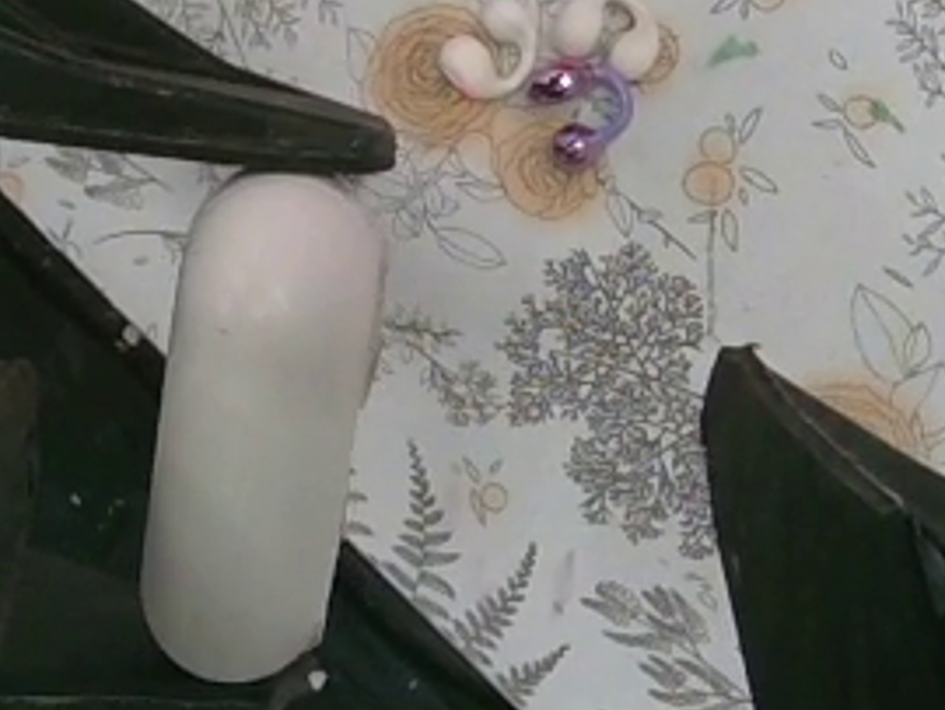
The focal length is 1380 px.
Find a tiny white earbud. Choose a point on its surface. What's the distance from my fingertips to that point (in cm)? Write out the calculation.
Where the fingertips would meet: pixel (370, 392), depth ≈ 14.9 cm
Tiny white earbud: pixel (495, 68), depth ≈ 37.5 cm
Forward = object depth - fingertip depth = 37.5 - 14.9 = 22.6 cm
Right of the fingertips ≈ 3.2 cm
Down from the fingertips ≈ -5.9 cm
Distance = sqrt(forward^2 + right^2 + down^2) = sqrt(22.6^2 + 3.2^2 + (-5.9)^2) = 23.6 cm
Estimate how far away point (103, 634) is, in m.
0.187
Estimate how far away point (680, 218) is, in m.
0.362
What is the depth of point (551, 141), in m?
0.372
